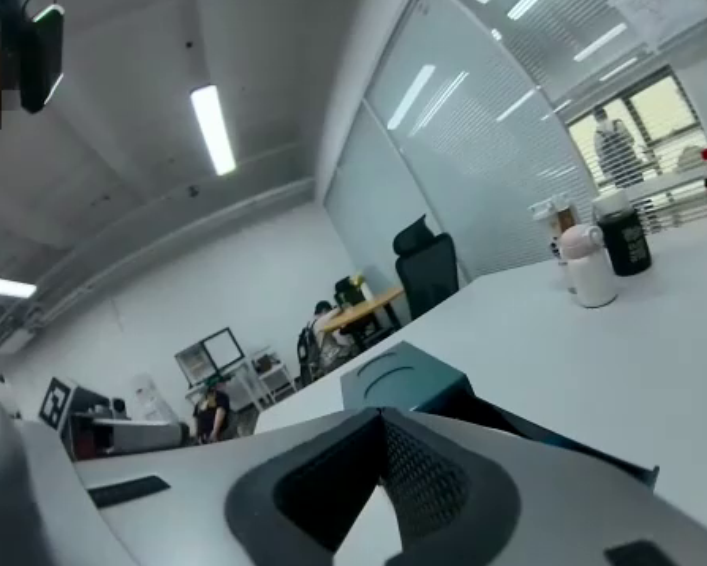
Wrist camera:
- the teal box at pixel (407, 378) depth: 307 mm
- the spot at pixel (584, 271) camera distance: 289 mm
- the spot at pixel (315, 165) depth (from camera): 3451 mm
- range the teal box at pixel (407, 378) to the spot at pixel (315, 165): 3745 mm
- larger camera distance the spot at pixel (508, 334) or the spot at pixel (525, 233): the spot at pixel (525, 233)
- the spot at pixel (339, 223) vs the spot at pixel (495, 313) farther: the spot at pixel (339, 223)
